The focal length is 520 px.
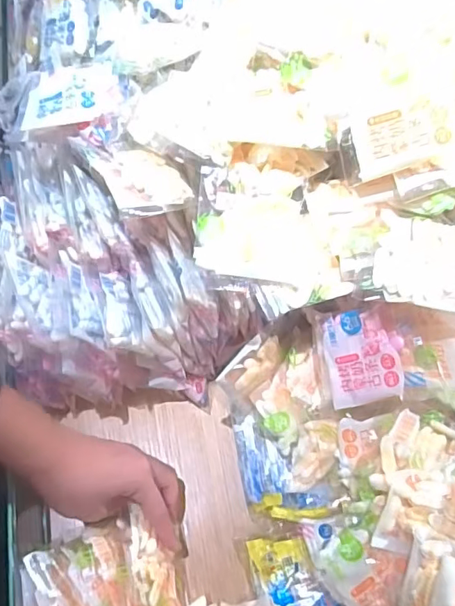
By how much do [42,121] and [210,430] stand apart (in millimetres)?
360

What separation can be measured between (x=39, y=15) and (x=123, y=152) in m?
0.324

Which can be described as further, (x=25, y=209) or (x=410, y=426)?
(x=25, y=209)

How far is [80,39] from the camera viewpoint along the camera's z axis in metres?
0.632

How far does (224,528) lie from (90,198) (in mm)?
361

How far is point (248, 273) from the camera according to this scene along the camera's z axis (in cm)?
41.2

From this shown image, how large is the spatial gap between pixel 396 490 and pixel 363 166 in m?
0.266

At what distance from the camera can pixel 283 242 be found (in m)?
0.418

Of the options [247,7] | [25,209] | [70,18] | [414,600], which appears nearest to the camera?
[414,600]

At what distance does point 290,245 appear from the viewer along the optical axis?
1.380 ft

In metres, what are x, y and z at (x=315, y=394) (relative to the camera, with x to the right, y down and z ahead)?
(0.087, 0.091, 0.511)

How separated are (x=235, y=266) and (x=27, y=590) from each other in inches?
12.41

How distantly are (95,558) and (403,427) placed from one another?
29.4cm

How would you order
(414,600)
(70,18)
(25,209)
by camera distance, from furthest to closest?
(70,18)
(25,209)
(414,600)

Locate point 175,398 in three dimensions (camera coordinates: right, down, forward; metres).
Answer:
(-0.060, 0.109, 0.593)

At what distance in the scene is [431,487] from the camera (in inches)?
17.05

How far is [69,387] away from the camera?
1.707 feet

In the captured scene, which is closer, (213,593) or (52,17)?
(213,593)

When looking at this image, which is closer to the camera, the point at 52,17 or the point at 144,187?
the point at 144,187

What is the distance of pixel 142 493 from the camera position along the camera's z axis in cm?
44.9

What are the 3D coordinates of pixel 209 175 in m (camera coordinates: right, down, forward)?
(-0.015, -0.106, 0.435)

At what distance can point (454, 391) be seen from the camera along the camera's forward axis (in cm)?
43.2

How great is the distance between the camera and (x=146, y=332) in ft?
1.584
